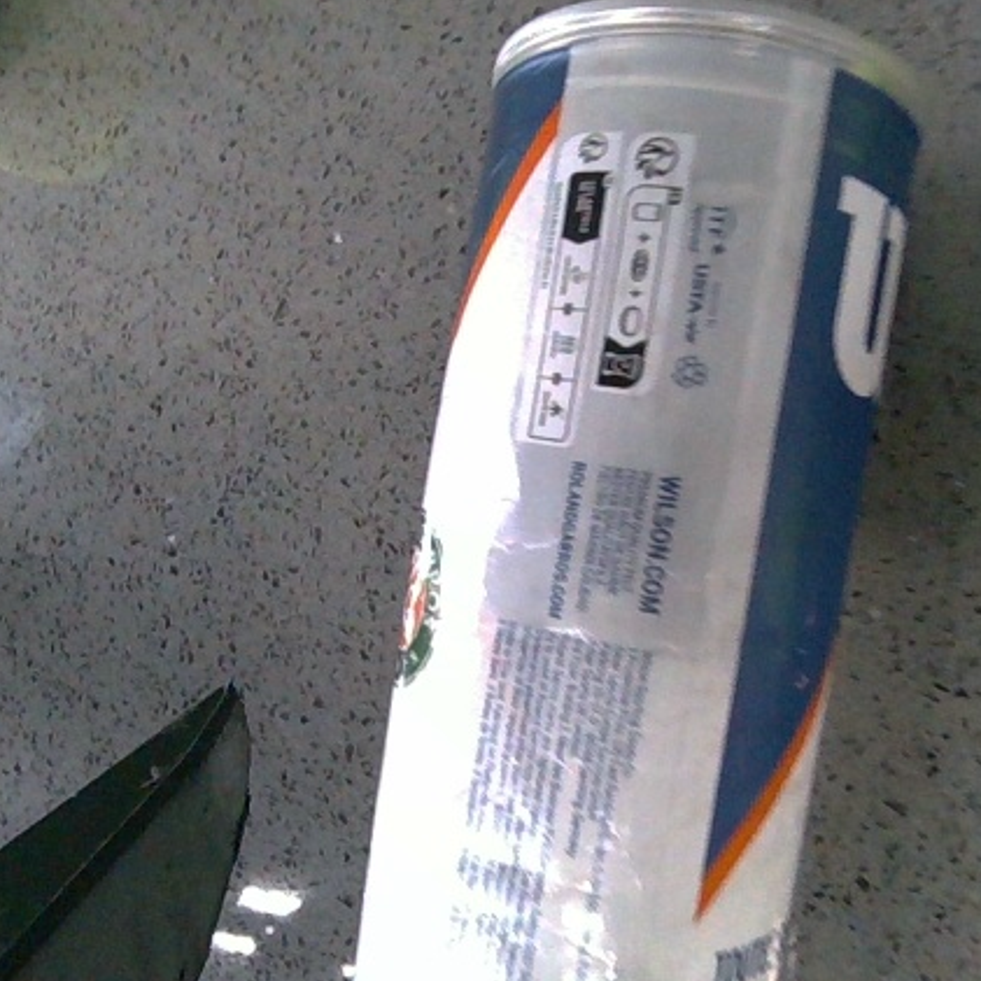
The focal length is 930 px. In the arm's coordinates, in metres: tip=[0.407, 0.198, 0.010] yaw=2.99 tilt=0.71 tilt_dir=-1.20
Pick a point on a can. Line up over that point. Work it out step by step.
Can: at (623, 609)
Going straight down, the gripper lands at: (689, 687)
Gap right in the picture ≈ -0.009 m
Gap up in the picture ≈ 0.011 m
Picture right, in the arm's axes = (cos(yaw), sin(yaw)) = (cos(2.99), sin(2.99)) = (-0.989, 0.151)
Picture up, in the arm's axes = (-sin(yaw), cos(yaw)) = (-0.151, -0.989)
Move = gap right × picture right + gap up × picture up = -0.009 × (-0.989, 0.151) + 0.011 × (-0.151, -0.989) = (0.007, -0.012) m
Goal = tip + move = (0.407, 0.198) + (0.007, -0.012) = (0.414, 0.186) m
Length of the move = √(0.007² + (-0.012)²) = 0.014 m
Already lined up (within 0.02 m)? 0.014 < 0.02, so yes
